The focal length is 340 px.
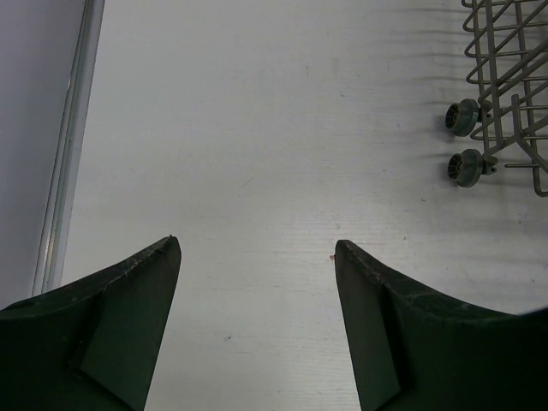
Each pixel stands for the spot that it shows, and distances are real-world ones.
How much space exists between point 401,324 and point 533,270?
12.92 inches

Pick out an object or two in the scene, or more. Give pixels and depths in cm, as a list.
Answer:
- table [257, 111]: 34.7 cm

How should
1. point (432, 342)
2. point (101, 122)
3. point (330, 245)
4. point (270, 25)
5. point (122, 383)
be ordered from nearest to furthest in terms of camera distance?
point (432, 342)
point (122, 383)
point (330, 245)
point (101, 122)
point (270, 25)

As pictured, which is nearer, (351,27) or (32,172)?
(32,172)

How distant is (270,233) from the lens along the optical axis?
1.045 feet

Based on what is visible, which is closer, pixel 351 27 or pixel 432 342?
pixel 432 342

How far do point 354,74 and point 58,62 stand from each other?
0.325 m

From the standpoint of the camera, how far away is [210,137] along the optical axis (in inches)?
13.40

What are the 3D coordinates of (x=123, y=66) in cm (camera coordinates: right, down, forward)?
(-15.5, -15.3, 35.9)

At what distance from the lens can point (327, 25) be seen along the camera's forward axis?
14.62 inches

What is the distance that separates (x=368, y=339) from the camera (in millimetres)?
96

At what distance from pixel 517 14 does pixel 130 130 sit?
1.408 feet

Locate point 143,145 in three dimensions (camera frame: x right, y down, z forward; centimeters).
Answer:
(-12.5, -6.4, 33.8)

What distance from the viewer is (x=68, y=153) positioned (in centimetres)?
34.3

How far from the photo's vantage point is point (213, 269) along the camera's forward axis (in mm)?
310

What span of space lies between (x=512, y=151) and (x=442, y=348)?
36.9cm

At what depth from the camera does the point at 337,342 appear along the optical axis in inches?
11.67

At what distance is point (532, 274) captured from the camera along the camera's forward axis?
12.26 inches
